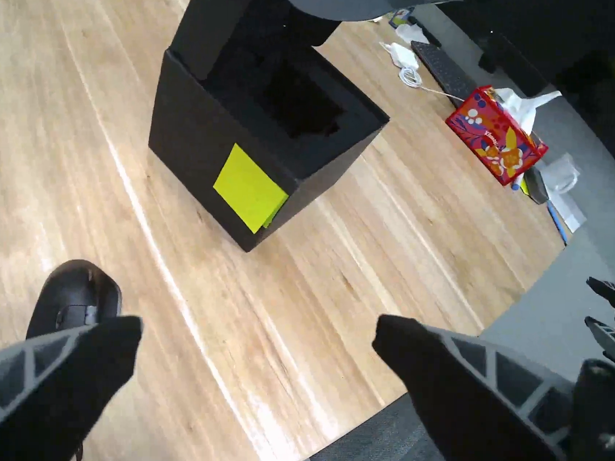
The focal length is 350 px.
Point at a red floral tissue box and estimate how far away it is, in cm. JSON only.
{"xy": [483, 126], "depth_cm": 82.5}
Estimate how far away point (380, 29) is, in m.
1.076
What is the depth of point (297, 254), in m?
0.489
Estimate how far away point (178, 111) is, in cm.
40.3
